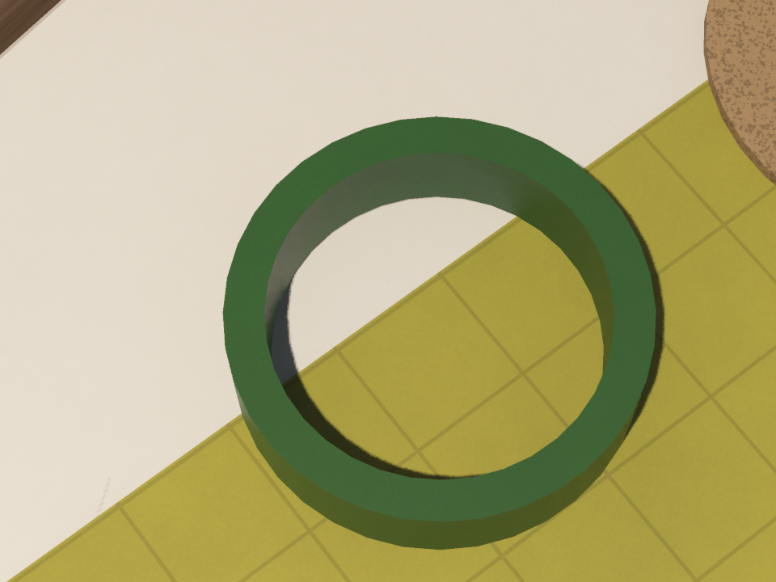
1. Camera distance of the point at column 701, row 20?
approx. 0.482 metres
2. How long would a straight line from the point at column 755, row 460 to the point at column 701, row 20 be?
approx. 0.113 metres
3. Is the point at column 8, row 37 or the point at column 74, row 484 the nearer one?
the point at column 74, row 484
